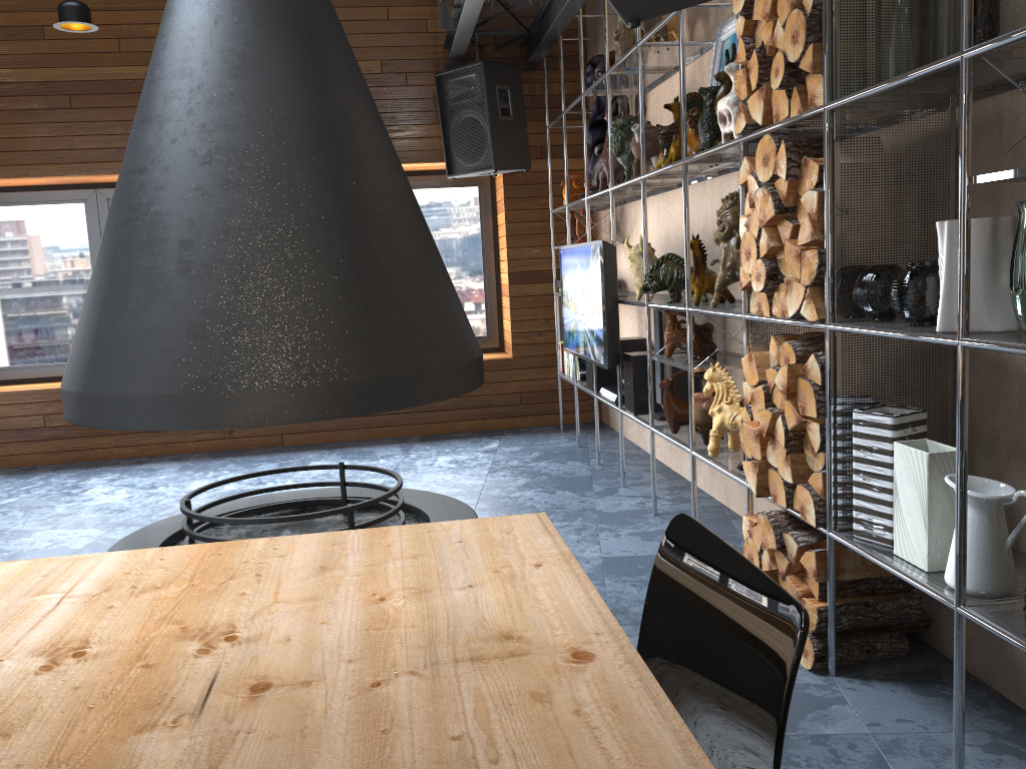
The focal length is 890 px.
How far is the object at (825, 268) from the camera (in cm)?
243.6
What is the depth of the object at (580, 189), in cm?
578.5
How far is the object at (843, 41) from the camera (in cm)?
241.0
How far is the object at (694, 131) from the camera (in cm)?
368.6
